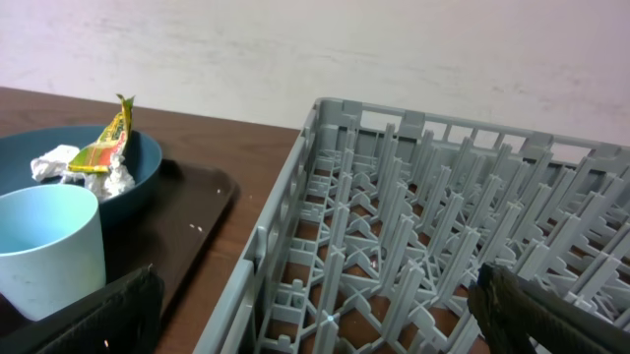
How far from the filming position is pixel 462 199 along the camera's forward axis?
29.7 centimetres

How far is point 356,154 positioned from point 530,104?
0.331 metres

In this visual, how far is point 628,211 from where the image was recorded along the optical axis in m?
0.454

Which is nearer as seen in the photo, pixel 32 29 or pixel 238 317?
pixel 238 317

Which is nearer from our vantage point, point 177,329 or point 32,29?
point 177,329

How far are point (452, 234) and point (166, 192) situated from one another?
1.141 feet

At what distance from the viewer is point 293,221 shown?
33.5 centimetres

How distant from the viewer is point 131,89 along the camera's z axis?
0.608 meters

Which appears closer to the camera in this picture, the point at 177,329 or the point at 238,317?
the point at 238,317

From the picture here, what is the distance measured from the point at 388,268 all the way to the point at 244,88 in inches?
17.10

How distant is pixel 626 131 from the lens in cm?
57.1

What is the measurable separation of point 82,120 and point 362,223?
51.1 cm

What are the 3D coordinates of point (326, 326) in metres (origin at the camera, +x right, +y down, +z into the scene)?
(0.008, 0.081, 0.171)

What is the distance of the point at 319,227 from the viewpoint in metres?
0.355

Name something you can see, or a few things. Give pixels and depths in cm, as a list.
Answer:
- light blue cup (49, 251): 19.8 cm
- rack wall (266, 236): 22.0 cm

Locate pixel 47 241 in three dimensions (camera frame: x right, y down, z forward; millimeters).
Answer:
(-216, 54, 259)

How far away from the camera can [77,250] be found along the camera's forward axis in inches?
8.41

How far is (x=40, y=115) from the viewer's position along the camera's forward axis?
54.4 cm
